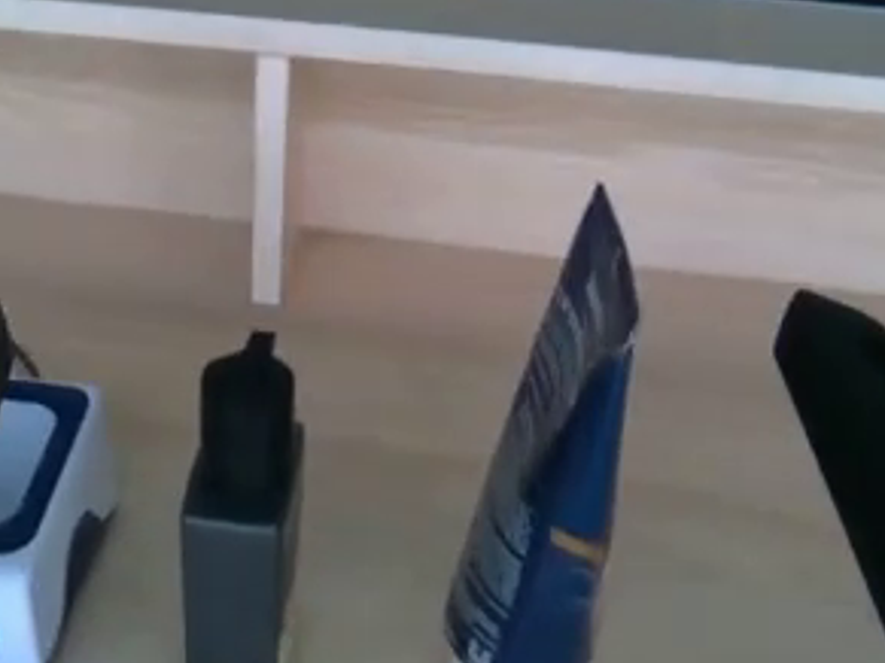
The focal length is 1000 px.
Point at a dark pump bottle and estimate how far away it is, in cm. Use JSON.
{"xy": [241, 567], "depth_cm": 31.9}
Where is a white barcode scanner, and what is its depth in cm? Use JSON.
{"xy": [16, 536], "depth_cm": 35.9}
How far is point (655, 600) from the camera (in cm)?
37.6
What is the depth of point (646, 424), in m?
0.458
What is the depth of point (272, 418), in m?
0.309
